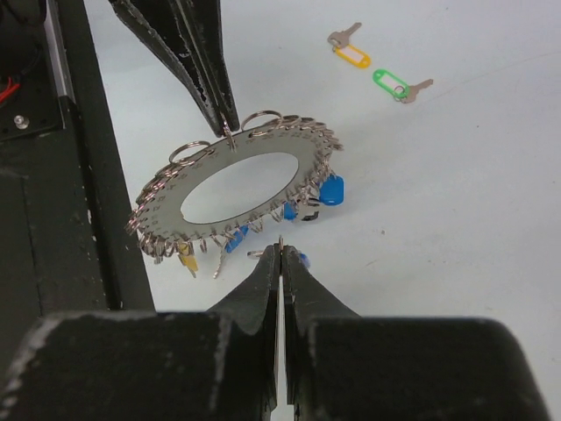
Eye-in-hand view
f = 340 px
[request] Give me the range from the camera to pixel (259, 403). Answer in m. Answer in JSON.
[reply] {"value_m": 0.068}
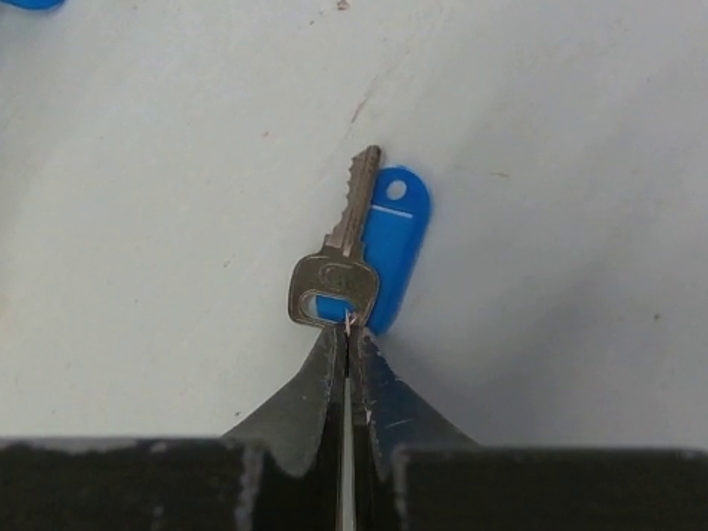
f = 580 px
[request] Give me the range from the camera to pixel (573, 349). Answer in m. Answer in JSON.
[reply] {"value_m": 0.143}
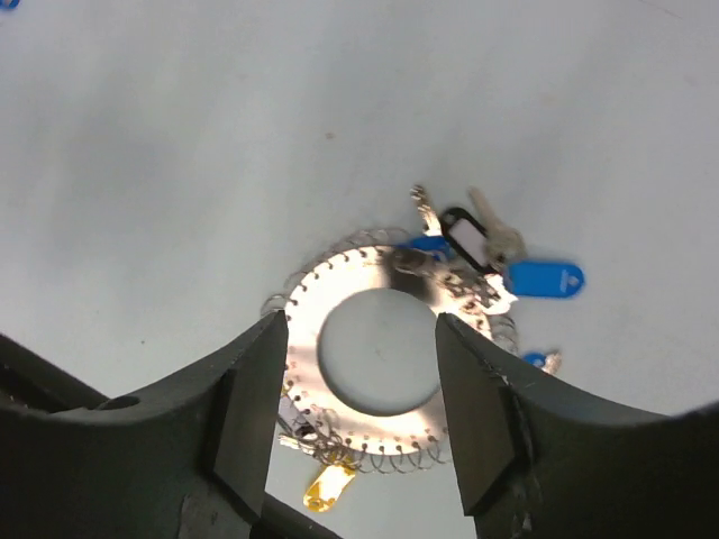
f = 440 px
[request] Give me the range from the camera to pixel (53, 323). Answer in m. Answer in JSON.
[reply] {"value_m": 0.337}
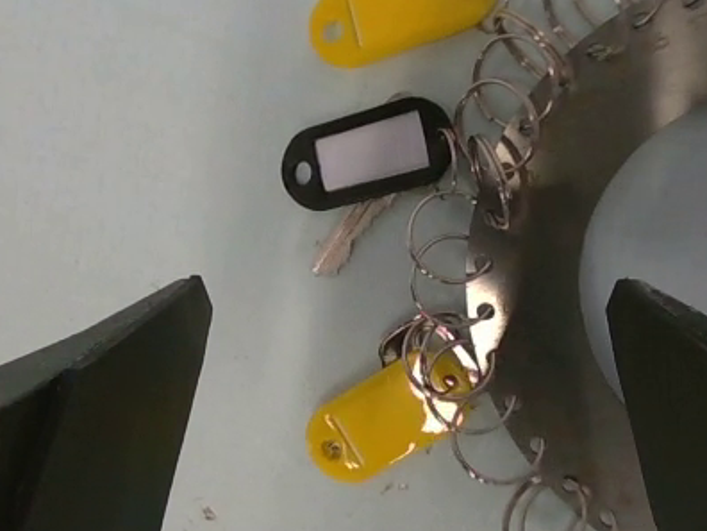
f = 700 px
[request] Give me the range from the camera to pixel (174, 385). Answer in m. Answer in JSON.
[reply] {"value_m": 0.134}
